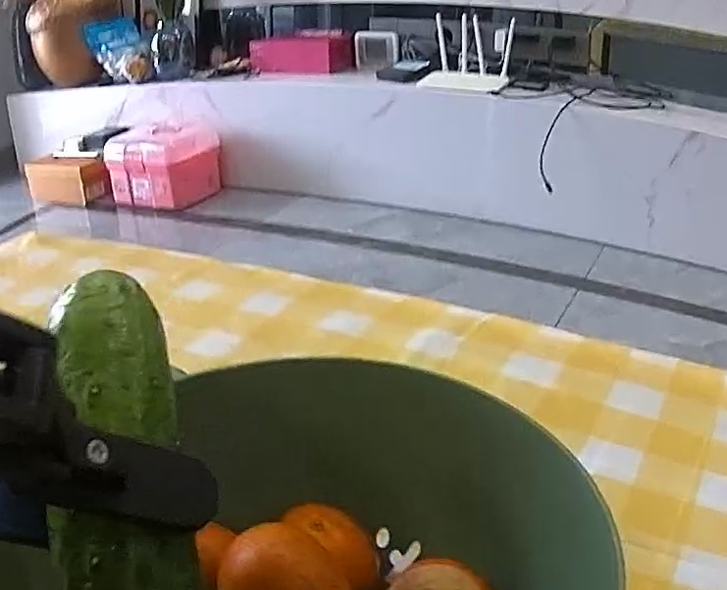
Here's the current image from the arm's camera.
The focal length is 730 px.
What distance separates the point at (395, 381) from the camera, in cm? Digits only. 27.0
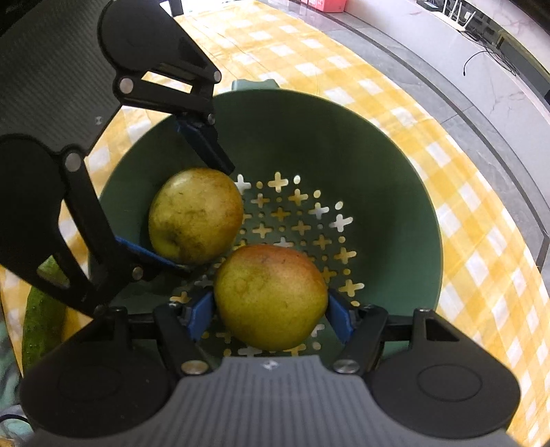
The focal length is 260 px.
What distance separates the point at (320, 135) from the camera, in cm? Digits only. 17.3
